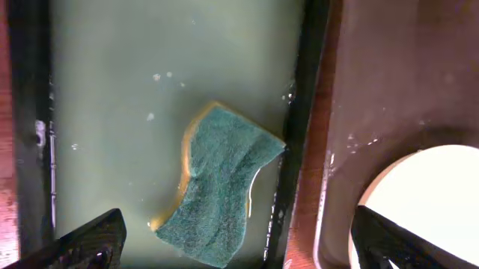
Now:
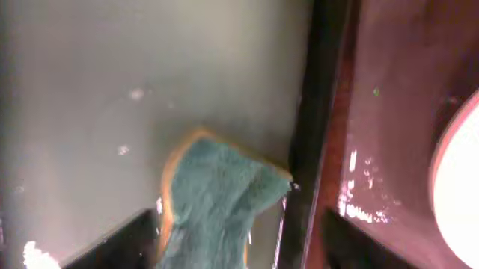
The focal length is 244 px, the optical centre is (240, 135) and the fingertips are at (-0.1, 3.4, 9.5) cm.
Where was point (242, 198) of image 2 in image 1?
[245, 156]
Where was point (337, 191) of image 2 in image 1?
[324, 155]
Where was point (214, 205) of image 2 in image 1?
[224, 161]
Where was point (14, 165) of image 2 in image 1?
[70, 128]
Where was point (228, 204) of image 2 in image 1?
[234, 160]
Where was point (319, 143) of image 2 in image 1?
[306, 117]
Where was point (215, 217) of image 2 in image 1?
[224, 171]
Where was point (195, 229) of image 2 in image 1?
[208, 180]
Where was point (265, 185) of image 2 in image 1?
[264, 146]
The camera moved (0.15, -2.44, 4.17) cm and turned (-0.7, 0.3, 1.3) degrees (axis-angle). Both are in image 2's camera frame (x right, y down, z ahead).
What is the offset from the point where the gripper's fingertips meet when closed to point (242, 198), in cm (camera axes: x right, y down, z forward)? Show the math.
In image 1: (245, 156)
Lens distortion: small
Corrected for the turn = (245, 156) rotated by (0.7, -0.3, -1.3) degrees = (244, 153)
Parallax in y = 153 − 198 = -45 px
Pixels from centre = 153 − 135 = 18 px
Depth = (focal length × move down − pixels from centre × move ahead) / parallax = (244 × (-2.44) − 18 × 4.17) / (-45) = (-595.36 − 75.06) / (-45) = -670.42 / (-45) = 14.9 cm
Right of the camera = (x − centre x) × depth / focal length = (242 − 240) × 14.9 / 244 = 0.1 cm
Down from the camera = (y − centre y) × depth / focal length = (198 − 135) × 14.9 / 244 = 3.8 cm
From the fingertips = (right, down, depth) − fingertips = (0.1, 3.8, 14.9) − (-0.1, 3.4, 9.5) = (0.2, 0.4, 5.4) cm
Between the fingers? no
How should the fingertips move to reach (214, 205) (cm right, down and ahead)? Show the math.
In image 1: (224, 161)
Lens distortion: small
Corrected for the turn = (224, 161) rotated by (0.7, -0.3, -1.3) degrees = (223, 158)
Parallax in y = 158 − 205 = -47 px
Pixels from centre = 158 − 135 = 23 px
Depth = (focal length × move down − pixels from centre × move ahead) / parallax = (244 × (-2.44) − 23 × 4.17) / (-47) = (-595.36 − 95.91) / (-47) = -691.27 / (-47) = 14.7 cm
Right of the camera = (x − centre x) × depth / focal length = (214 − 240) × 14.7 / 244 = -1.6 cm
Down from the camera = (y − centre y) × depth / focal length = (205 − 135) × 14.7 / 244 = 4.2 cm
From the fingertips = (right, down, depth) − fingertips = (-1.6, 4.2, 14.7) − (-0.1, 3.4, 9.5) = (-1.5, 0.8, 5.2) cm
Between the fingers? no
